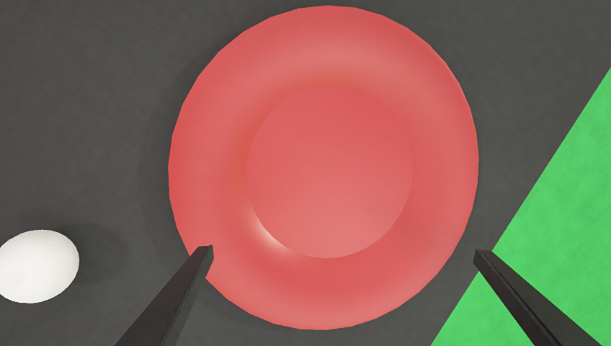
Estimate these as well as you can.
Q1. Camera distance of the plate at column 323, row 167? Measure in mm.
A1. 202 millimetres

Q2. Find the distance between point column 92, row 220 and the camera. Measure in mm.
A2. 179 millimetres

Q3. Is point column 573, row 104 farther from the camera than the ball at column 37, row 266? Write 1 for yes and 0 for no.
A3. 1

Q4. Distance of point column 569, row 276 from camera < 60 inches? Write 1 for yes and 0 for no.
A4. 1

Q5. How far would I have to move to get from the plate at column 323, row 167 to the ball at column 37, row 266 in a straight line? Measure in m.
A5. 0.139 metres

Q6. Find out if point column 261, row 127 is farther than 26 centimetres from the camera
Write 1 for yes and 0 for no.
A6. 0

